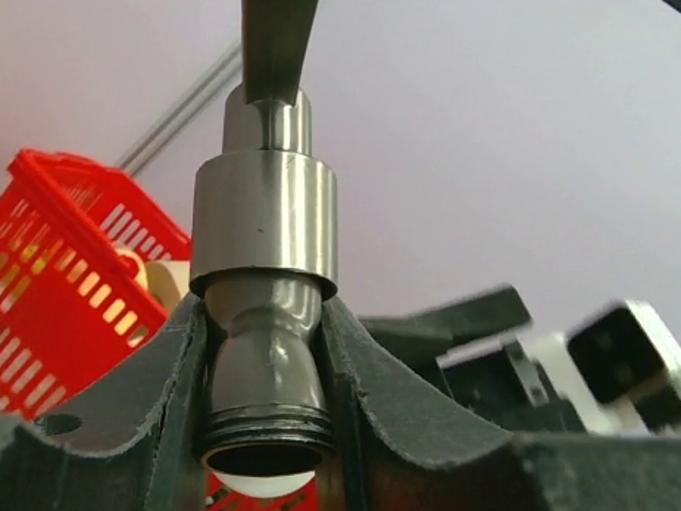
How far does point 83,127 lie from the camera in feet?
2.799

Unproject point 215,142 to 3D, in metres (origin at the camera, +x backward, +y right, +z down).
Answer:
(-0.978, -0.197, -0.178)

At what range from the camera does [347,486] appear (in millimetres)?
85

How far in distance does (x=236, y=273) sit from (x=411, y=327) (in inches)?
7.14

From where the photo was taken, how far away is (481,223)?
0.892 m

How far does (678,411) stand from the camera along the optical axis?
0.307 m

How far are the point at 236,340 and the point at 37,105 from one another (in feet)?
2.534

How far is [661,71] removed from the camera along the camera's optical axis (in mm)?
884

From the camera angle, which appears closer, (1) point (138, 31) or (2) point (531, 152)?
(1) point (138, 31)

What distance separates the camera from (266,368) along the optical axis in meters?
0.109

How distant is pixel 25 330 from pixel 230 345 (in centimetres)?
52.9

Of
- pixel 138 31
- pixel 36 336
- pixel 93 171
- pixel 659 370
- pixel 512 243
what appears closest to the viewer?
pixel 659 370

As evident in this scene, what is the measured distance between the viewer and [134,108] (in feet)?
2.972

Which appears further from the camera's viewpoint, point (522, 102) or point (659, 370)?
point (522, 102)

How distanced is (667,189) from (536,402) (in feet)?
2.112

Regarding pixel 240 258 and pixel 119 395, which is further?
pixel 240 258

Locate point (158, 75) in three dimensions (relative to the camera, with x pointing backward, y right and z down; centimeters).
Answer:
(-89.6, -26.7, -26.3)

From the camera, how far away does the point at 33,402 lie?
0.575 m

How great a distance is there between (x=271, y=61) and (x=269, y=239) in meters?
0.034

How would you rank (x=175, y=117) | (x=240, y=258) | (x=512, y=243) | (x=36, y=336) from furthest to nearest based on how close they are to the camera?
(x=175, y=117) > (x=512, y=243) > (x=36, y=336) > (x=240, y=258)

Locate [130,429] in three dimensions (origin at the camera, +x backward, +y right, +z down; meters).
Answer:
(-0.071, -0.024, 0.020)

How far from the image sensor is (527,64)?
916mm

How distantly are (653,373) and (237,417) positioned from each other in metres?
0.267
